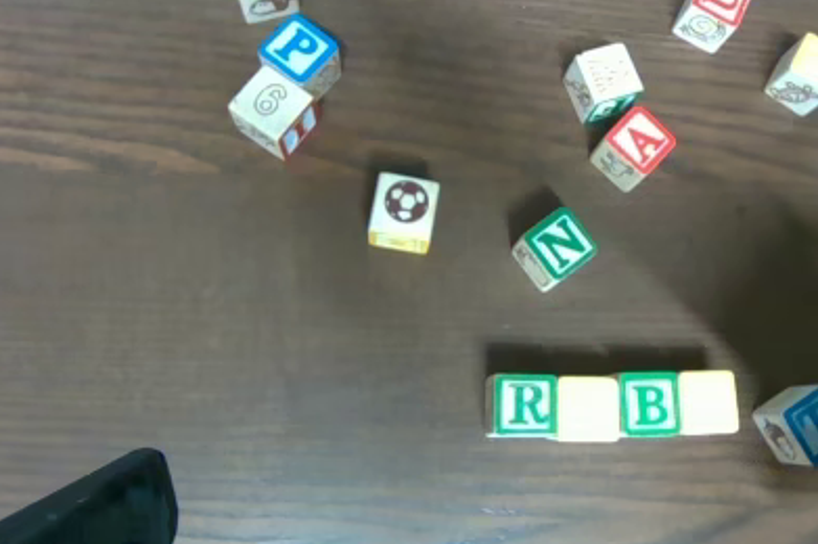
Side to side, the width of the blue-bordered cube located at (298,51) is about 4 cm.
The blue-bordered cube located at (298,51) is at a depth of 34 cm.
